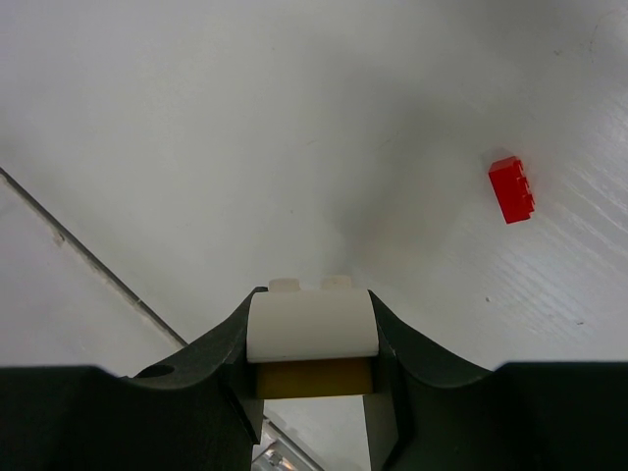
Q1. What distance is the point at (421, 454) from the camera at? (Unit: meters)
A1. 0.065

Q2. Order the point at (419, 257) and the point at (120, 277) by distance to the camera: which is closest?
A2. point at (419, 257)

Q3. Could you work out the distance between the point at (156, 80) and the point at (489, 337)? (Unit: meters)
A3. 0.248

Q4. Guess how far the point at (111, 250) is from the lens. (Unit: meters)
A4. 0.350

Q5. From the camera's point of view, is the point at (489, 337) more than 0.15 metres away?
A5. yep

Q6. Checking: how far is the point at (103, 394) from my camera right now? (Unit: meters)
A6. 0.037

